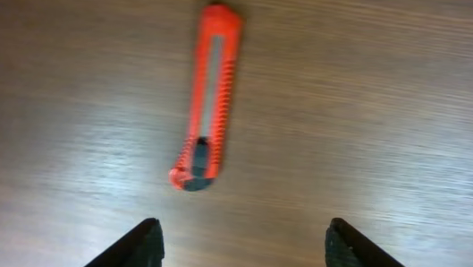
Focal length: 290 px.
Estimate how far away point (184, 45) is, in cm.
20.1
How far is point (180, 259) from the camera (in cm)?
29.7
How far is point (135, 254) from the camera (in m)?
0.07
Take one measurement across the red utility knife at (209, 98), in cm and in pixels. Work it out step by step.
Actual size ≈ 2.7 cm
Edges: (192, 95), (229, 102)
Size in pixels = sqrt((229 - 192)^2 + (102 - 95)^2) = 38 px
